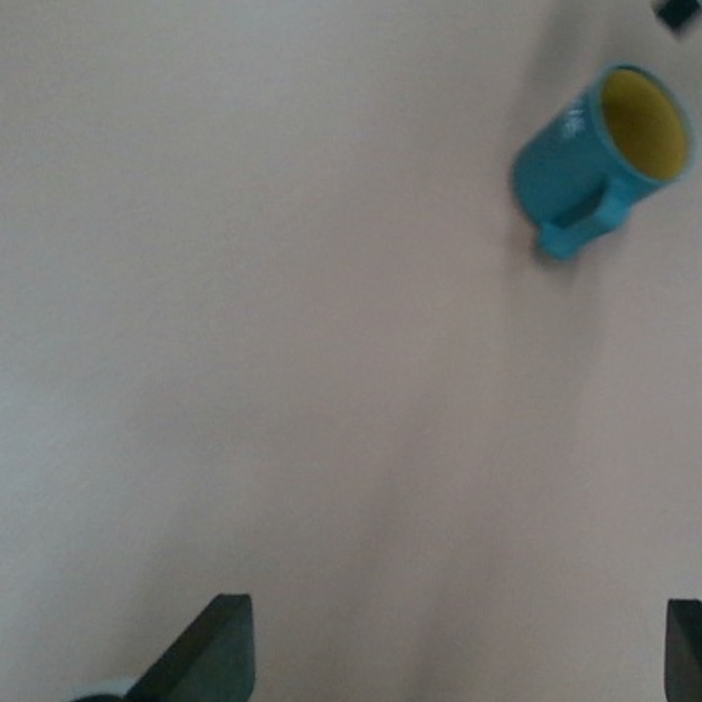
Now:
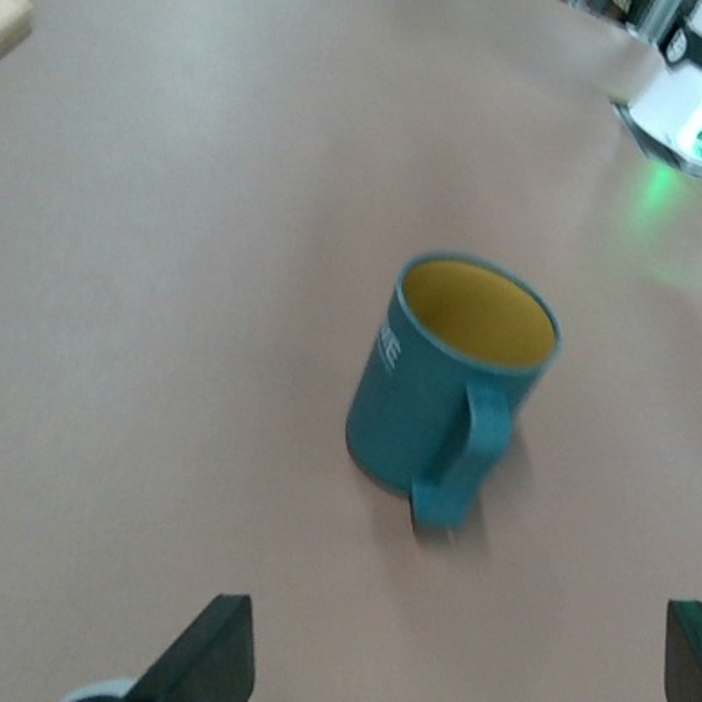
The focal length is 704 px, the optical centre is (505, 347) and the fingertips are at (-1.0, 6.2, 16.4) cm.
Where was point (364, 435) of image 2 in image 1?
[524, 173]
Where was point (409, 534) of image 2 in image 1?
[528, 250]
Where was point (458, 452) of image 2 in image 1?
[584, 215]
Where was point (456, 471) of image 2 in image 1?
[577, 226]
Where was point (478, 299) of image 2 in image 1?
[647, 114]
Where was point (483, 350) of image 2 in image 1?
[632, 154]
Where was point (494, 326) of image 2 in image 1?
[649, 140]
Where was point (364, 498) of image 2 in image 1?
[507, 214]
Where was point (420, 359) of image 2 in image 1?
[586, 142]
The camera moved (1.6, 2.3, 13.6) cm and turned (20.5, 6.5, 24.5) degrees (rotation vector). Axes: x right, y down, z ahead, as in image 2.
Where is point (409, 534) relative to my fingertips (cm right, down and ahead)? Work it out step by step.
Same point in image 1: (528, 250)
Lens distortion: small
Corrected for the turn = (528, 250) rotated by (-20.5, -6.5, -24.5) degrees = (461, 514)
Shift in x = 461 - 409 = 52 px
Pixels from centre = 461 - 505 = -44 px
Depth = (focal length * move right - pixels from centre * move ahead) / shift = (704 * 1.6 - (-44) * 13.6) / 52 = (1126.4 - (-598.4)) / 52 = 1724.8 / 52 = 33.2 cm
Right of the camera = (x - centre x) * depth / focal length = (409 - 505) * 33.2 / 704 = -4.5 cm
Down from the camera = (y - centre y) * depth / focal length = (534 - 347) * 33.2 / 704 = 8.8 cm
From the fingertips = (right, down, depth) - fingertips = (-4.5, 8.8, 33.2) - (-1.0, 6.2, 16.4) = (-3.5, 2.6, 16.8) cm
If I closed now, would that point be between the fingertips? no
